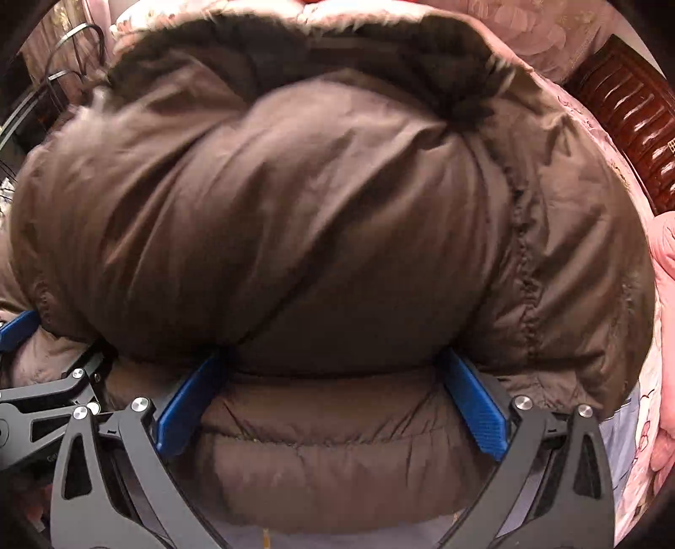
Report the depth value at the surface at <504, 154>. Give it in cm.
8.9 cm
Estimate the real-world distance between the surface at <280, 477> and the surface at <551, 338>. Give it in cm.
11.2 cm
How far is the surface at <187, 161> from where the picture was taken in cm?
7.2 cm
